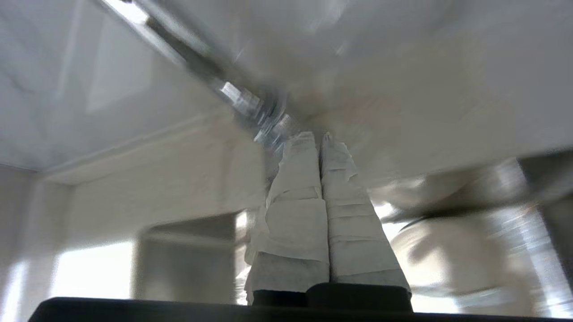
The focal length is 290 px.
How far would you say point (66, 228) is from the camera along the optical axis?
1.385 feet

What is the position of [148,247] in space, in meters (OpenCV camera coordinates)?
(-0.172, 0.106, 0.354)

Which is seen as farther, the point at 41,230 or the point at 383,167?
the point at 41,230

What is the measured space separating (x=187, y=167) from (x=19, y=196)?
249 millimetres

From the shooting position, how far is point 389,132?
10.52 inches

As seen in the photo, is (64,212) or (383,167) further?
(64,212)

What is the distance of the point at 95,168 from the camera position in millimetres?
399

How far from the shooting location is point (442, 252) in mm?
374

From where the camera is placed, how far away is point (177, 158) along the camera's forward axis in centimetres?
37.0

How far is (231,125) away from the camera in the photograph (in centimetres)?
33.7

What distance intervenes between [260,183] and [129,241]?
19.6cm

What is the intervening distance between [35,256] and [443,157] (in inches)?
20.15

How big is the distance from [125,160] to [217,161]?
13.9cm

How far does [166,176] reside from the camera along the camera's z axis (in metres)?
0.37

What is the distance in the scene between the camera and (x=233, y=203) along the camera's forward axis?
315 millimetres

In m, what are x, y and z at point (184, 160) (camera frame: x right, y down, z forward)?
(-0.131, -0.002, 0.364)

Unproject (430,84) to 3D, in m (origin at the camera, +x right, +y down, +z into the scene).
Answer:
(0.131, -0.071, 0.263)

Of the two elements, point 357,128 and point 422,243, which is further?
point 422,243

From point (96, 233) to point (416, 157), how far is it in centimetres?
41.6

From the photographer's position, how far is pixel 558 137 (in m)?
0.21
